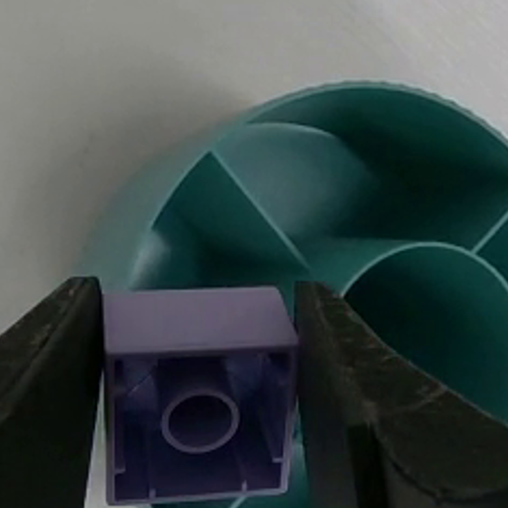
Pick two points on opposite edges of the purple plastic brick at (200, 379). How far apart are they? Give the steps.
Actual size ≈ 3.6 cm
Endpoints: (198, 291), (204, 499)
Apparent size = sqrt((204 - 198)^2 + (499 - 291)^2) = 208 px
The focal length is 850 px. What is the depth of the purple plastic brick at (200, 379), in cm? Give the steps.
Depth = focal length * actual size / apparent size = 850 * 3.6 / 208 = 14.7 cm
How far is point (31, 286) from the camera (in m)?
0.29
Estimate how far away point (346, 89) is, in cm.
23.1
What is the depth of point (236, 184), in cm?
21.7
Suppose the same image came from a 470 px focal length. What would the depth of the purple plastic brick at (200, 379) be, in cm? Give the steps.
Depth = focal length * actual size / apparent size = 470 * 3.6 / 208 = 8.1 cm
